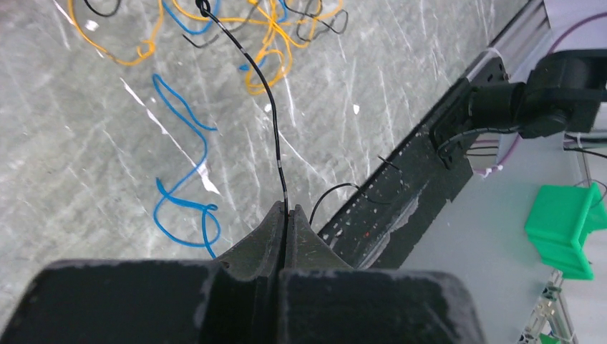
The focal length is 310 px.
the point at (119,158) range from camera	0.228 m.
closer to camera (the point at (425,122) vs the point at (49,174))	The point at (49,174).
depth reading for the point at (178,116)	0.247 m.
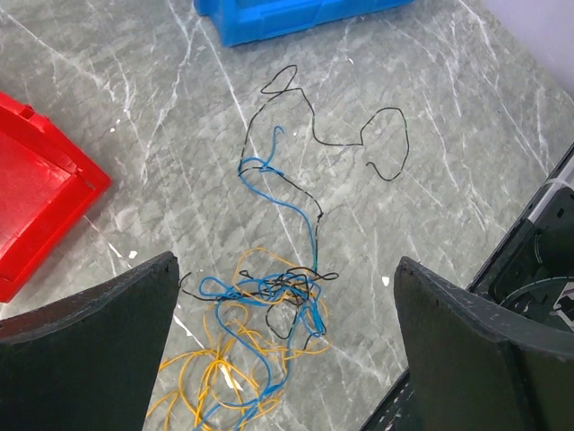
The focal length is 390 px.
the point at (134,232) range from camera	0.351 m.
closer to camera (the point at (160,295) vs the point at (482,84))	The point at (160,295).
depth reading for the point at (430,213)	0.432 m.
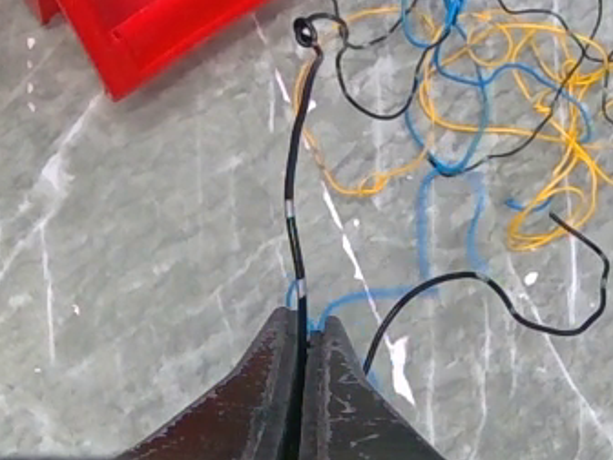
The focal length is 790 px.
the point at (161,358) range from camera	0.349 m.
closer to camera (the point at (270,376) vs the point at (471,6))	The point at (270,376).
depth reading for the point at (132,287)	0.351 m.
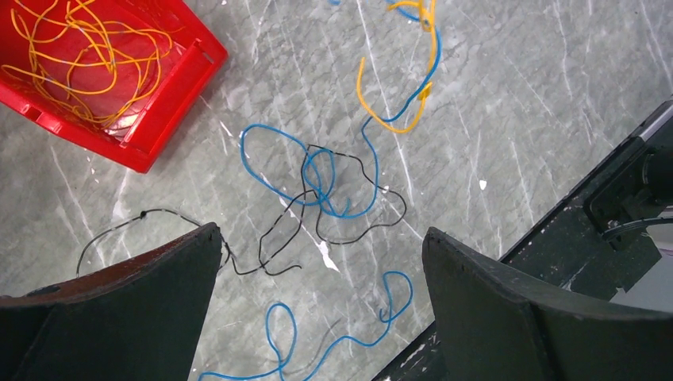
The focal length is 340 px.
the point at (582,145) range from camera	0.382 m.
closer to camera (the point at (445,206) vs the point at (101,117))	The point at (101,117).
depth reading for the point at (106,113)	0.280 m.
